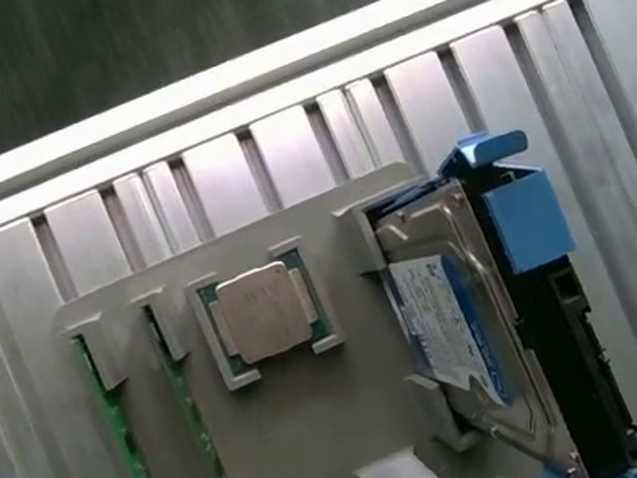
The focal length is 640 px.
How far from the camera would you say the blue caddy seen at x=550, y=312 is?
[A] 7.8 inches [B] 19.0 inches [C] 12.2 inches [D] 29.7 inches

A

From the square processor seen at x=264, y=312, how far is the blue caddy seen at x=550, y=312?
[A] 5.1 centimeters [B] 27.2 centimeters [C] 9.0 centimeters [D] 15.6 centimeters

D

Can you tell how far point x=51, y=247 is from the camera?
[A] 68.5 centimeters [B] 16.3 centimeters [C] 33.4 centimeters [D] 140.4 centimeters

C

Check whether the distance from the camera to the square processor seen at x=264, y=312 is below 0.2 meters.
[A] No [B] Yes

A

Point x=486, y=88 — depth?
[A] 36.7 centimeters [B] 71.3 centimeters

A

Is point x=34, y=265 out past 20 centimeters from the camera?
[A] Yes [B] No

A

